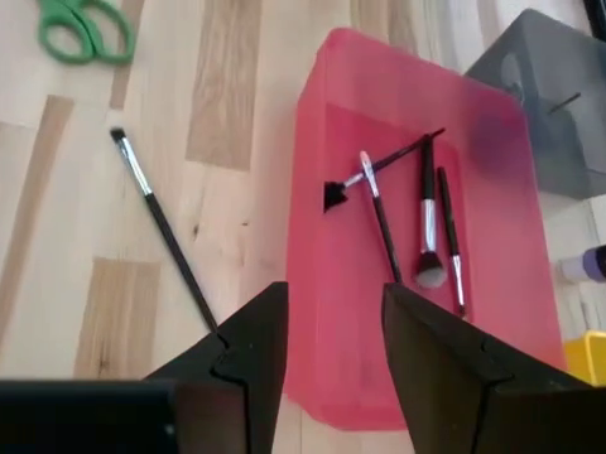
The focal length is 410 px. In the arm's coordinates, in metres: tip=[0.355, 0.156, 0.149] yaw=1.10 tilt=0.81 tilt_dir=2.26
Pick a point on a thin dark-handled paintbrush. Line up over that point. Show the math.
Thin dark-handled paintbrush: pixel (116, 133)
Going straight down, the gripper lands at: (213, 346)
Gap right in the picture ~ -0.073 m
Gap up in the picture ~ 0.129 m
Picture right, in the arm's axes = (cos(yaw), sin(yaw)) = (cos(1.10), sin(1.10)) = (0.454, 0.891)
Picture up, in the arm's axes = (-sin(yaw), cos(yaw)) = (-0.891, 0.454)
Move = gap right * picture right + gap up * picture up = -0.073 * (0.454, 0.891) + 0.129 * (-0.891, 0.454) = (-0.148, -0.006) m
Goal = tip + move = (0.355, 0.156) + (-0.148, -0.006) = (0.207, 0.150) m
Distance to move = sqrt((-0.148)**2 + (-0.006)**2) = 0.148 m
Lined up already (within 0.02 m)? 0.148 >= 0.02, so no
